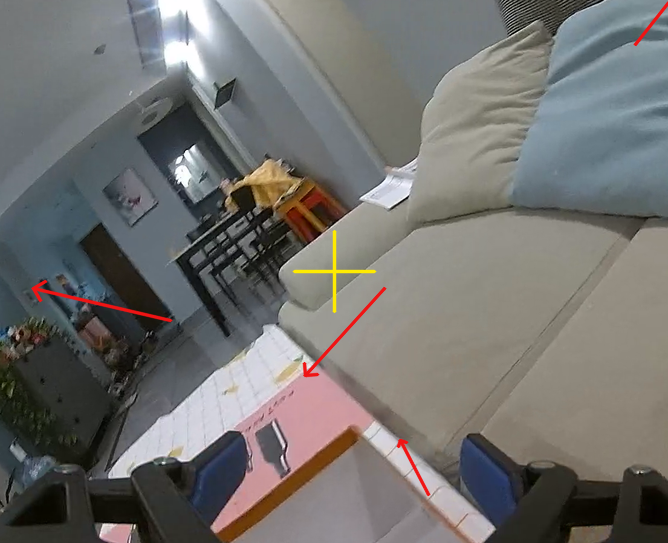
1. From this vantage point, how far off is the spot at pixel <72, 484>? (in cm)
approximately 7.2 centimeters
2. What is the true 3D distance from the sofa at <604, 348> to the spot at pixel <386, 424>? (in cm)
approximately 26.6 centimeters
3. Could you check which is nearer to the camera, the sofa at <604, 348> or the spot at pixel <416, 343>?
the sofa at <604, 348>
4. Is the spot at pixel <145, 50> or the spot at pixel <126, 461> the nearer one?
the spot at pixel <126, 461>
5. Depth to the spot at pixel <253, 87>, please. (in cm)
approximately 303.3 centimeters
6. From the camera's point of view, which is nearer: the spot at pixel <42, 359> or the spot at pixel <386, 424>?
the spot at pixel <386, 424>
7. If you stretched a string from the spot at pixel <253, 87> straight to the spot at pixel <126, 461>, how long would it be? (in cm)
approximately 269.9 centimeters
